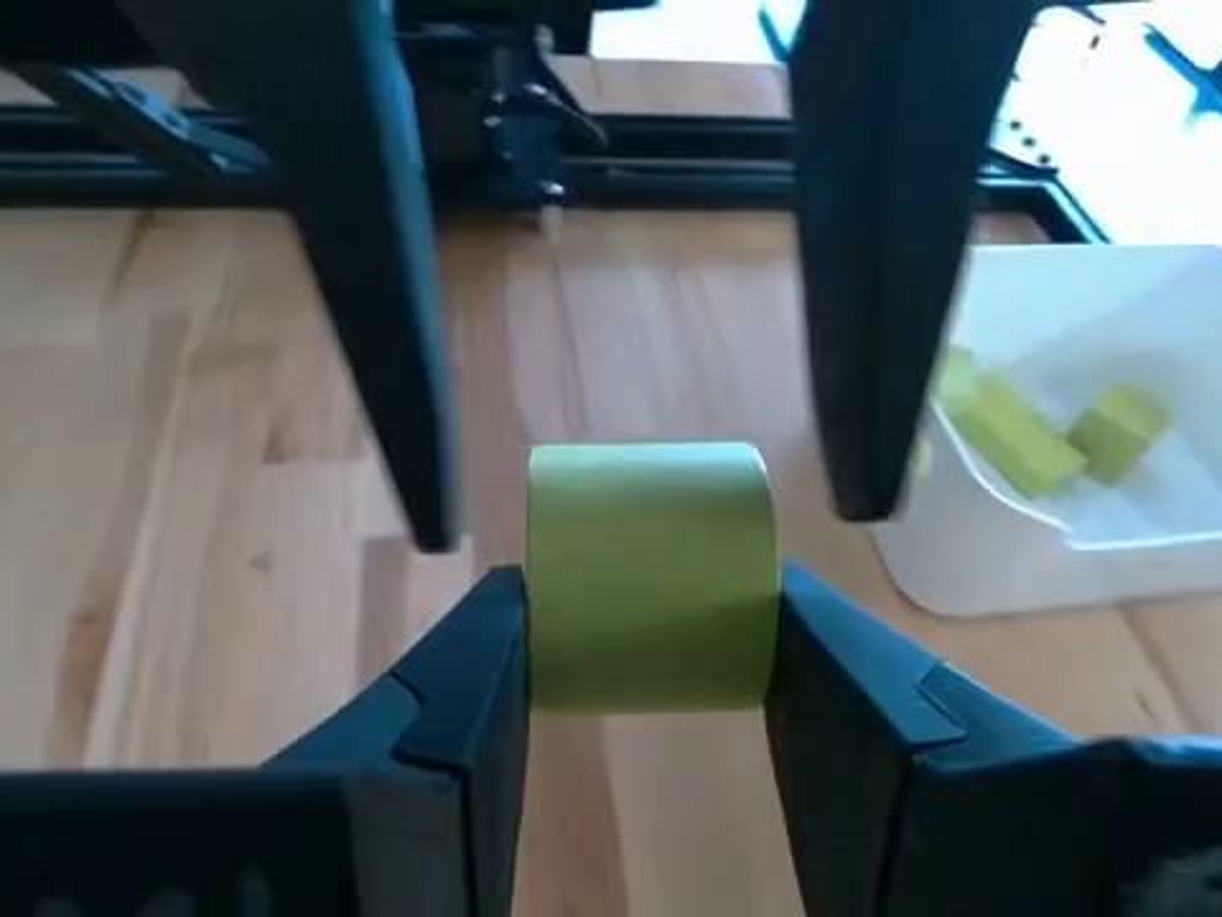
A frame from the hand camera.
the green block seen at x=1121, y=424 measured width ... 0.03 m.
